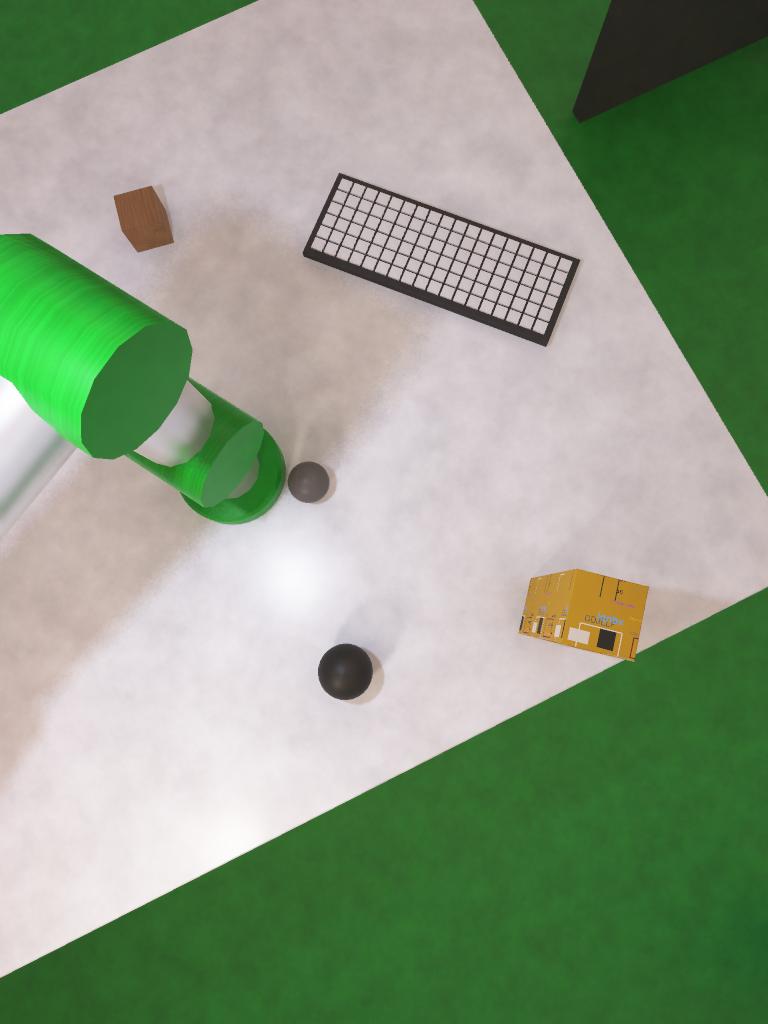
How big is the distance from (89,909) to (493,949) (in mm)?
1156

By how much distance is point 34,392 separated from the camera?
38.5 cm

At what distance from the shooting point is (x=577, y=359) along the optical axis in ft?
2.813

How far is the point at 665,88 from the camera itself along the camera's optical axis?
1.879 metres

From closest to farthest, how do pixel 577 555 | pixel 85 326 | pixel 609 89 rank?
pixel 85 326 → pixel 577 555 → pixel 609 89

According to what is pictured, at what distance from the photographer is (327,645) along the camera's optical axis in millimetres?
809

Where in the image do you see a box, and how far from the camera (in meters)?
(585, 612), 0.599 meters

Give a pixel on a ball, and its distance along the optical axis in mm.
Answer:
(308,482), 786 mm

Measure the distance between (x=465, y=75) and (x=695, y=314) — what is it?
1138 millimetres

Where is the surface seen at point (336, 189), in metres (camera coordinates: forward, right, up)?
(0.886, -0.066, 0.450)

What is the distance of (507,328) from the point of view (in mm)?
853

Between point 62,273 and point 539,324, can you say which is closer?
point 62,273

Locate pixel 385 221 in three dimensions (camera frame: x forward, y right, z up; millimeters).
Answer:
(875, 2, 400)

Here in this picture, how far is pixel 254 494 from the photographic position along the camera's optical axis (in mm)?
804

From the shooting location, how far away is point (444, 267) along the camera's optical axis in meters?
0.863

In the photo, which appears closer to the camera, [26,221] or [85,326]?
[85,326]

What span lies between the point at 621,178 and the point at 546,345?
132.0 centimetres

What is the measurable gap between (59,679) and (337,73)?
930 mm

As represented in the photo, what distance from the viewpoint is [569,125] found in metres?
1.868
